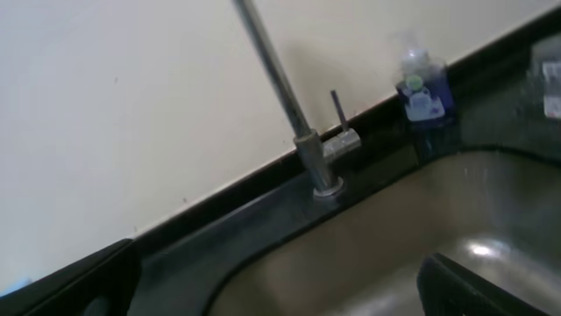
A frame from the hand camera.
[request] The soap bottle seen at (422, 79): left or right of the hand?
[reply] right
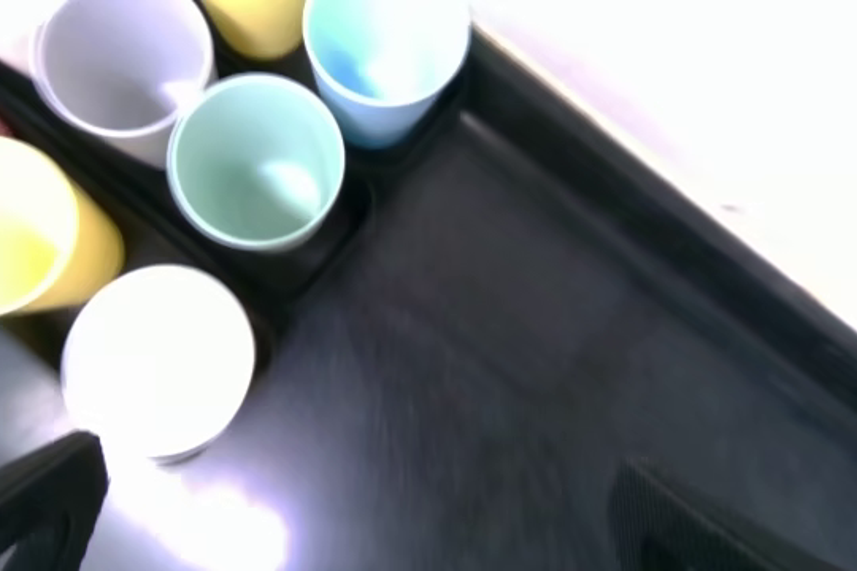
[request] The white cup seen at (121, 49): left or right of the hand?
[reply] left
